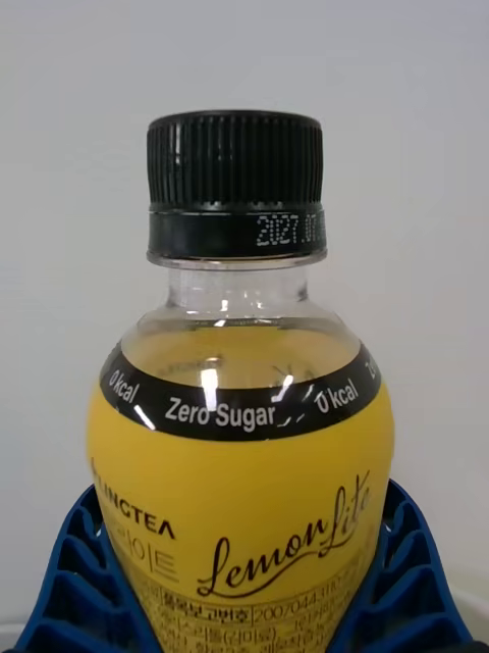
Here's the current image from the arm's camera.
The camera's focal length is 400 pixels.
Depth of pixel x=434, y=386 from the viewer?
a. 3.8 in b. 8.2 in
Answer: b
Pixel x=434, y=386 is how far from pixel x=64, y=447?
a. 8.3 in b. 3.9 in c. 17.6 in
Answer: a
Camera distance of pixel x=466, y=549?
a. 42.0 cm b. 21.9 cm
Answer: b
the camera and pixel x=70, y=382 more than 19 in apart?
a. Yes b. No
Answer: b
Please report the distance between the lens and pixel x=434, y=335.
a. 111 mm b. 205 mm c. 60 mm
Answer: b
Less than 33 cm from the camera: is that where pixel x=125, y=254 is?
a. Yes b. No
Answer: a
